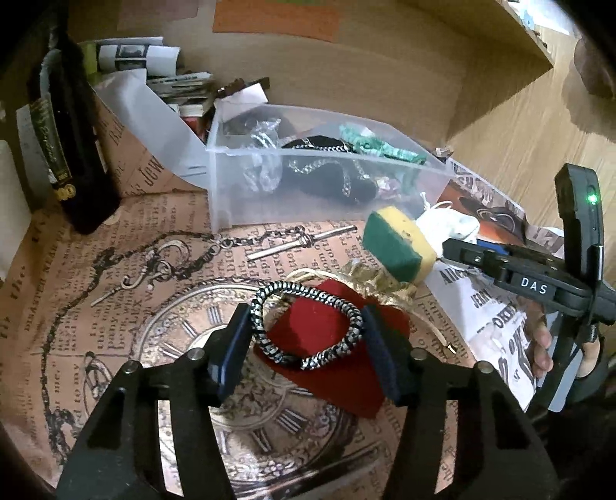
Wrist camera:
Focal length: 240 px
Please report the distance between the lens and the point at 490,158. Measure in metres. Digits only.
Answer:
0.346
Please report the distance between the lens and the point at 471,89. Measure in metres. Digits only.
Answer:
0.336
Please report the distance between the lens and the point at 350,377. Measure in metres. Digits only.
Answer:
0.110
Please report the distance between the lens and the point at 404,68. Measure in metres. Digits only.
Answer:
0.327
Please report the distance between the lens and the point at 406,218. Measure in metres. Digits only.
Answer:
0.185
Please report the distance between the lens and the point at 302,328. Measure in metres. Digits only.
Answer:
0.129
